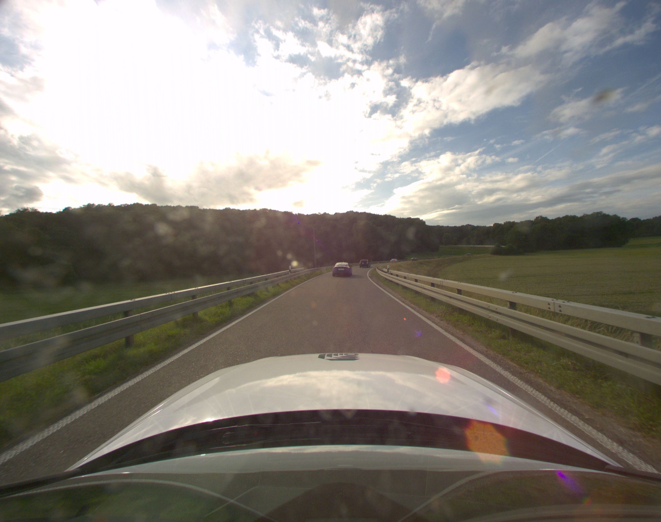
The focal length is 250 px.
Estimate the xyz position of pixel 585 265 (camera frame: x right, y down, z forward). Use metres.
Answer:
(67.90, 1.68, 66.95)

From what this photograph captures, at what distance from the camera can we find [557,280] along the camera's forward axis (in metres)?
46.3

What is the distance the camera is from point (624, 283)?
3908 centimetres

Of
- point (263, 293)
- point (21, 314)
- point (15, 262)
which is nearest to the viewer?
point (263, 293)

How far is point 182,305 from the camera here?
6.49 m

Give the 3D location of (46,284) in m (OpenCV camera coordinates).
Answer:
(-87.77, 7.41, 75.20)

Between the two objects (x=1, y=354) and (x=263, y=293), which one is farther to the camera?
(x=263, y=293)

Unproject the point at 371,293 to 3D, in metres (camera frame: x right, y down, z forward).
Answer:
(1.78, 1.66, 12.26)

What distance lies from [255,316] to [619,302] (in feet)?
133

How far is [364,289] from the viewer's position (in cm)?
1382

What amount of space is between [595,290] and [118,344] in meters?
52.3

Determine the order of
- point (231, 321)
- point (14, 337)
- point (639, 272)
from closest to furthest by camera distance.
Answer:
point (14, 337)
point (231, 321)
point (639, 272)

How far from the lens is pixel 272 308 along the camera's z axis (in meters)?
8.77

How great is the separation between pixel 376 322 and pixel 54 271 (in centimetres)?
11564

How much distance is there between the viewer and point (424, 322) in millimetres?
6452

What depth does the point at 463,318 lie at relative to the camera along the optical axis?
6214 mm

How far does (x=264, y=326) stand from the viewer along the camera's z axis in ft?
21.0

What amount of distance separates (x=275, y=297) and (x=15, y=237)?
109740mm

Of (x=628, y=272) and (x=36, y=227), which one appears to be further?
(x=36, y=227)

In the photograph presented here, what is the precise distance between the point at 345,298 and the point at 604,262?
10411 centimetres

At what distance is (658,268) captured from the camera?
176ft

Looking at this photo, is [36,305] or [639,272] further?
[639,272]

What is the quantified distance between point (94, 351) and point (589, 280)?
210 feet
